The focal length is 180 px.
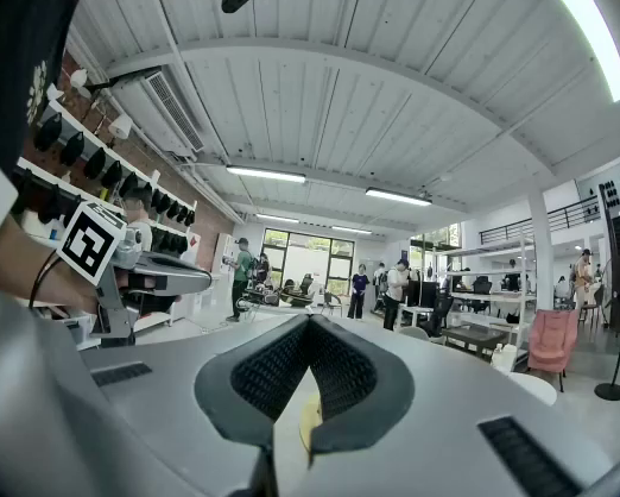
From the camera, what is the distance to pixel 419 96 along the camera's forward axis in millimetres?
1205

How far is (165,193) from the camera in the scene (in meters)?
1.862

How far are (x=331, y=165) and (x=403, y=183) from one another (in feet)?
4.392

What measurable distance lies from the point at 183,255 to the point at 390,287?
12.278ft

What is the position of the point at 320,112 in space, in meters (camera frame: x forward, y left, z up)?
(1.668, -0.113, 1.493)

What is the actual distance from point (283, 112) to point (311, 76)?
0.592 m

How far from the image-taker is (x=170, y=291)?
0.645 ft

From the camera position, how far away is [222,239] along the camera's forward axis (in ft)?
16.401

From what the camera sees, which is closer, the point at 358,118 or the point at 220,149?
the point at 358,118

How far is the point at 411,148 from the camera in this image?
1952 millimetres

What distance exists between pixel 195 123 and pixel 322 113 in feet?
5.948

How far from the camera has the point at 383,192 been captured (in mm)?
2544

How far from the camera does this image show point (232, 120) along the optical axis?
74.94 inches

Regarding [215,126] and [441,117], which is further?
[215,126]

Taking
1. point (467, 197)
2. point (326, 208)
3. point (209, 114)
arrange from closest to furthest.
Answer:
point (209, 114) < point (467, 197) < point (326, 208)

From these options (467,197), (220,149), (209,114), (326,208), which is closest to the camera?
(209,114)

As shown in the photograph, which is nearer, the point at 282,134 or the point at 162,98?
the point at 162,98

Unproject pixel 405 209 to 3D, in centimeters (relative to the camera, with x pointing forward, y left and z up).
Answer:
(391.4, -226.5, 87.7)

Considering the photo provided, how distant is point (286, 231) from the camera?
16.941 ft

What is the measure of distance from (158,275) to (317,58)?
162.0cm

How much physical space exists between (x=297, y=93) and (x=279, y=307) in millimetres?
2276

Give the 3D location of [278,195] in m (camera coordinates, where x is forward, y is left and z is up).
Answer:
(4.304, 0.783, 1.302)

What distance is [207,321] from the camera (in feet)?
9.906
